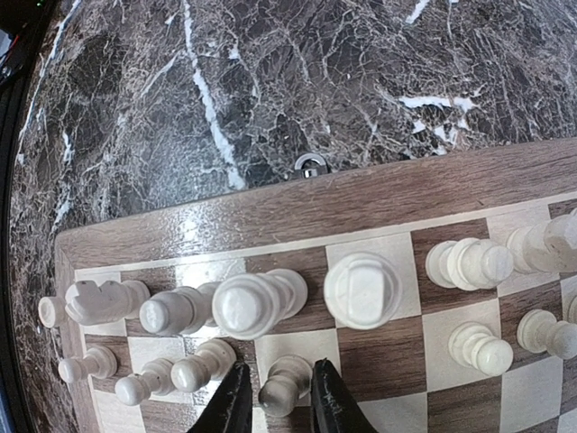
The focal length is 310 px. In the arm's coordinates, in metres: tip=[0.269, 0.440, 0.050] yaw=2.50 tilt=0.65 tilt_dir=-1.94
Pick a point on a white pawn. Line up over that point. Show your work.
White pawn: at (287, 383)
Where the gripper would land: (281, 374)
Error right in the picture ≈ 0.004 m
Error up in the picture ≈ 0.001 m
Picture right, in the arm's axes = (cos(yaw), sin(yaw)) = (cos(2.50), sin(2.50)) = (-0.801, 0.598)
Picture up, in the arm's axes = (-sin(yaw), cos(yaw)) = (-0.598, -0.801)
Move = error right * picture right + error up * picture up = 0.004 * (-0.801, 0.598) + 0.001 * (-0.598, -0.801) = (-0.004, 0.002) m
Goal = tip + move = (0.269, 0.440) + (-0.004, 0.002) = (0.265, 0.442) m
Distance to move = sqrt((-0.004)^2 + 0.002^2) = 0.004 m
Lined up before moving (within 0.02 m)? 0.004 < 0.02, so yes
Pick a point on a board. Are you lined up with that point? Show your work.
Board: at (393, 211)
Where the gripper would land: (281, 374)
Error right in the picture ≈ 0.039 m
Error up in the picture ≈ 0.055 m
Picture right, in the arm's axes = (cos(yaw), sin(yaw)) = (cos(2.50), sin(2.50)) = (-0.801, 0.598)
Picture up, in the arm's axes = (-sin(yaw), cos(yaw)) = (-0.598, -0.801)
Move = error right * picture right + error up * picture up = 0.039 * (-0.801, 0.598) + 0.055 * (-0.598, -0.801) = (-0.064, -0.021) m
Goal = tip + move = (0.269, 0.440) + (-0.064, -0.021) = (0.205, 0.419) m
Distance to move = sqrt((-0.064)^2 + (-0.021)^2) = 0.067 m
Lined up (within 0.02 m)? 0.067 >= 0.02, so no
